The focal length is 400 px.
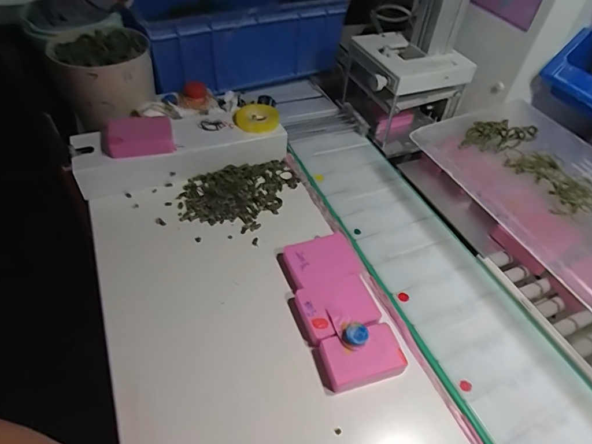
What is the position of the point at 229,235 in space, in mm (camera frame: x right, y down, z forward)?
(-74, 15, 451)

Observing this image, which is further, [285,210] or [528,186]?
[285,210]

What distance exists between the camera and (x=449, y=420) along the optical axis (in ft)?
1.877

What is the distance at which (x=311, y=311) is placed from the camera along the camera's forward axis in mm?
375

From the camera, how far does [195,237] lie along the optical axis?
446 millimetres

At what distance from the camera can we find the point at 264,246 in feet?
1.460

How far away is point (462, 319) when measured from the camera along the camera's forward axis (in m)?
0.389

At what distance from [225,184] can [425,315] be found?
28.1cm

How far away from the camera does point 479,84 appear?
563 mm

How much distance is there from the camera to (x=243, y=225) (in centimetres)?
46.5

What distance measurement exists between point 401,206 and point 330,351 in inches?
8.62

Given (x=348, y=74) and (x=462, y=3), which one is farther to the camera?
(x=348, y=74)

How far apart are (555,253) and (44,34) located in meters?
0.657

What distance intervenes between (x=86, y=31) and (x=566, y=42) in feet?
2.005

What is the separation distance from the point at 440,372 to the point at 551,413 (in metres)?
0.092

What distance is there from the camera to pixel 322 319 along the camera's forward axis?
1.211 ft

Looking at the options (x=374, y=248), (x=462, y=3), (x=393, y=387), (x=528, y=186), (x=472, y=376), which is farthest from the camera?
(x=393, y=387)

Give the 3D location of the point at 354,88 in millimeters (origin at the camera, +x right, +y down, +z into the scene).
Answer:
(97, -222, 661)

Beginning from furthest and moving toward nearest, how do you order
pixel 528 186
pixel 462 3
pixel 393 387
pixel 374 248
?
pixel 393 387, pixel 462 3, pixel 374 248, pixel 528 186

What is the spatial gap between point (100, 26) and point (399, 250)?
482mm

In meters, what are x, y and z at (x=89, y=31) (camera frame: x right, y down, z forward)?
(-0.274, -0.253, 0.535)

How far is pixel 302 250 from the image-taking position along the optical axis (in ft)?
1.393
